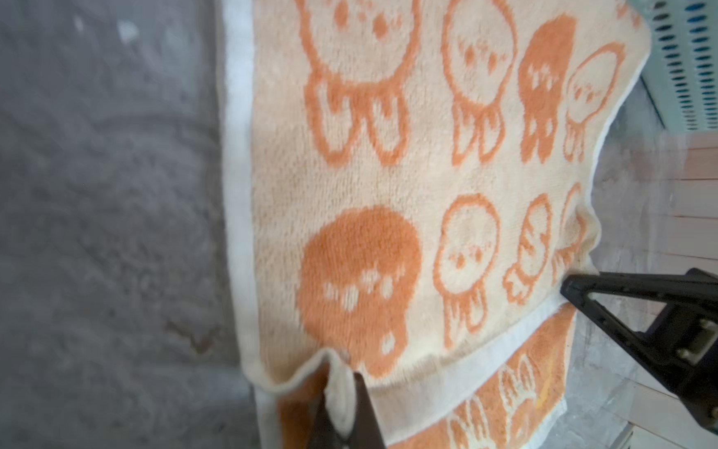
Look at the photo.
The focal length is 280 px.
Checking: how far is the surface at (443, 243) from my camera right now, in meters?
0.116 m.
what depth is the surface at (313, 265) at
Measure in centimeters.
8.3 cm.
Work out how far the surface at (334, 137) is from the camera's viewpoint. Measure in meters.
0.082 m.
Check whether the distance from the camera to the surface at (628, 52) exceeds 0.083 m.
Yes.
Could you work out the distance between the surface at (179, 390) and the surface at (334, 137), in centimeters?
7.6 cm.
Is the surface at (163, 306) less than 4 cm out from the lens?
No.
